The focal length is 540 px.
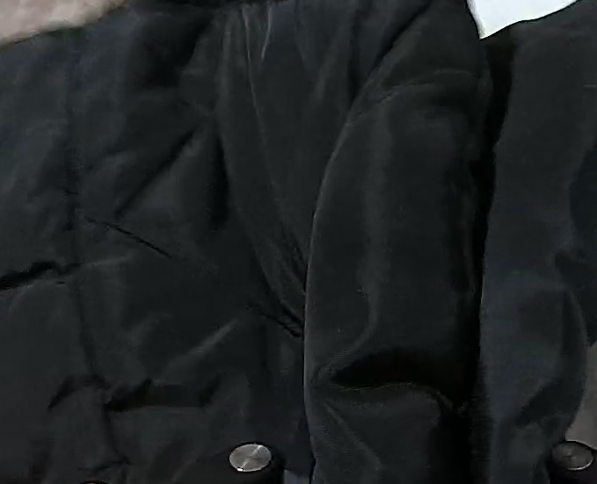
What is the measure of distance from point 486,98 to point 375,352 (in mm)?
57

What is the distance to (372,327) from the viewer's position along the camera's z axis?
0.286 feet

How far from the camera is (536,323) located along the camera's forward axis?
0.083 metres

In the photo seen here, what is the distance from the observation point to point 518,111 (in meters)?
0.098

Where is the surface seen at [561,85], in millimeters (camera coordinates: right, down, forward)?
(51, -31, 94)

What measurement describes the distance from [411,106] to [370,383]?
5.1cm

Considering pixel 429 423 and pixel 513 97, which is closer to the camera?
pixel 429 423

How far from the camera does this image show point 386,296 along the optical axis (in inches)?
3.48

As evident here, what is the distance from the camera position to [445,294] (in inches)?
3.49

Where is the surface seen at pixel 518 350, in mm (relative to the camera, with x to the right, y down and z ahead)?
(35, 18, 82)

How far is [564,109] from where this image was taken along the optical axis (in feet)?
0.302

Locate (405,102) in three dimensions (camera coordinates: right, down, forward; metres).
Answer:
(0.020, -0.026, 0.098)

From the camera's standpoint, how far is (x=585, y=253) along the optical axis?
0.089 meters

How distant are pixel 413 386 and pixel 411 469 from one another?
14mm

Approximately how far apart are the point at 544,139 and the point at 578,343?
0.039 m

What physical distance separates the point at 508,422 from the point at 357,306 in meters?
0.032

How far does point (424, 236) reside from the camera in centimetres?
9.1

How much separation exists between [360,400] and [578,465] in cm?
3.7

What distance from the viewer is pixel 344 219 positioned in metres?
0.097
